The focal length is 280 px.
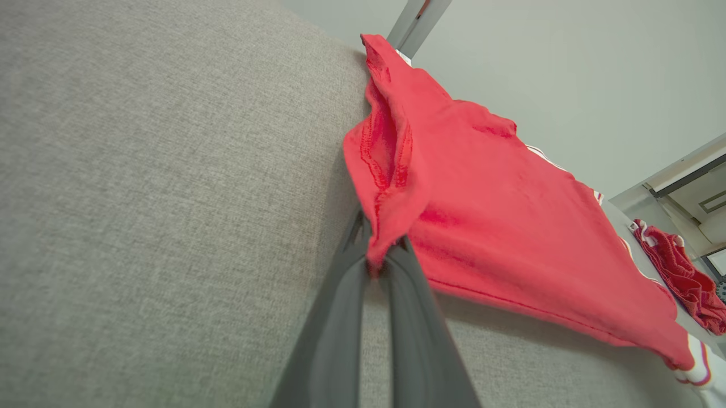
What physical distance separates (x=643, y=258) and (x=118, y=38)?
0.659m

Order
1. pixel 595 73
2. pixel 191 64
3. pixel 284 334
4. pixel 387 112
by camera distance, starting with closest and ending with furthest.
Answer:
pixel 284 334 → pixel 191 64 → pixel 387 112 → pixel 595 73

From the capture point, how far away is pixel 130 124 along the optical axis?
0.420ft

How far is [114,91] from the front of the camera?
13.3cm

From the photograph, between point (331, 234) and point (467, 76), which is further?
point (467, 76)

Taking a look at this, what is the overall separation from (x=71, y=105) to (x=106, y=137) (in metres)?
0.025

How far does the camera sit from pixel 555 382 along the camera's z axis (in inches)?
6.67

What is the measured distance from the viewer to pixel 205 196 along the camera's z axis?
0.415 ft

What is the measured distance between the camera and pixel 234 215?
0.420 feet

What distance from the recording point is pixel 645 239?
0.442 m

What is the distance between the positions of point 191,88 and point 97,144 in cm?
6.0

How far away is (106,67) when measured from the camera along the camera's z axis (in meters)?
0.139

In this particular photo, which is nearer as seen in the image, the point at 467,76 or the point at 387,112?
the point at 387,112

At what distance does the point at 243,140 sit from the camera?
15.3 cm

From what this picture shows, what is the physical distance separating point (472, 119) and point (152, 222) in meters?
0.320

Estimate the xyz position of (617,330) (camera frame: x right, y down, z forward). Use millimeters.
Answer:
(193, 103, 201)

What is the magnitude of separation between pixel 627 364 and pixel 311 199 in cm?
29.3

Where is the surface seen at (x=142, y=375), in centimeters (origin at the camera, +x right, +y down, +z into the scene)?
(-7.3, 6.0, 8.8)

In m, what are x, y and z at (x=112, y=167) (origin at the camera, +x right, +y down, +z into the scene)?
(-0.107, -0.012, 0.114)

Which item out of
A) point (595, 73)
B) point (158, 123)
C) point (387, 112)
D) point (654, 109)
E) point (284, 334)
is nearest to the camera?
point (284, 334)

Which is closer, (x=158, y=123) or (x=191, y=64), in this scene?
(x=158, y=123)

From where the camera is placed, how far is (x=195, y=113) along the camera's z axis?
149 mm

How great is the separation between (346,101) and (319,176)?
90 millimetres
